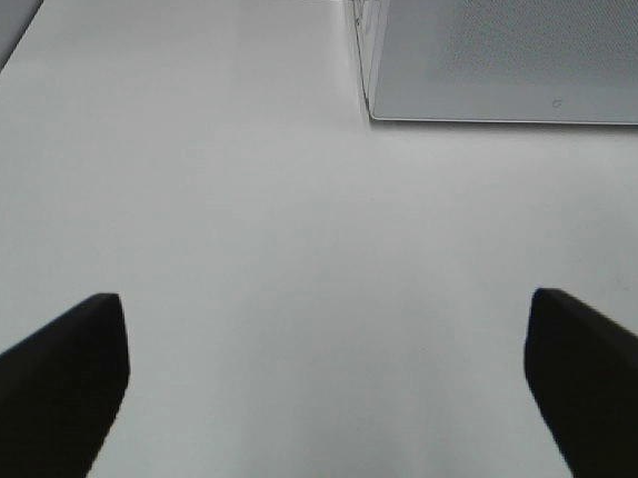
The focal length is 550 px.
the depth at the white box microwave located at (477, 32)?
About 45.2 cm.
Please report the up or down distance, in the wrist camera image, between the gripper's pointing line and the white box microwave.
Should be 3.0 cm up.
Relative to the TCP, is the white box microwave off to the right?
yes
